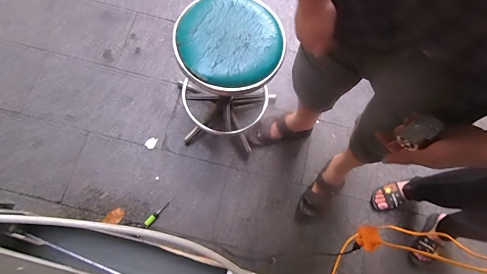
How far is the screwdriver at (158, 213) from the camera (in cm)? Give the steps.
Opposite edges: (172, 198), (144, 226)
Actual span parallel to the image plane ≈ 15.5 cm
Apparent span = √((172 - 144)² + (226 - 198)²) = 40 px
Focal length ≈ 300 px
Distance = focal length × actual span / apparent span = 300 × 15.5 / 40 = 116.2 cm
